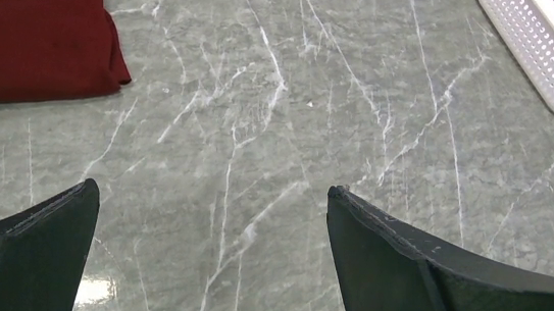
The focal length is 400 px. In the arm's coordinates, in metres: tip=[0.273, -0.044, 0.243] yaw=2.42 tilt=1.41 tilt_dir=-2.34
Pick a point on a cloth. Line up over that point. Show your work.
Cloth: pixel (7, 23)
Spot straight below the gripper: (148, 296)
Error right in the image ≈ -0.175 m
Error up in the image ≈ 0.252 m
Image right, in the arm's axes = (cos(yaw), sin(yaw)) = (cos(2.42), sin(2.42)) = (-0.751, 0.661)
Image up, in the arm's axes = (-sin(yaw), cos(yaw)) = (-0.661, -0.751)
Move = error right × image right + error up × image up = -0.175 × (-0.751, 0.661) + 0.252 × (-0.661, -0.751) = (-0.035, -0.305) m
New position = tip + move = (0.273, -0.044) + (-0.035, -0.305) = (0.238, -0.349) m
Length of the move = √((-0.035)² + (-0.305)²) = 0.307 m
Lined up before moving (within 0.02 m)? 0.307 ≥ 0.02, so no
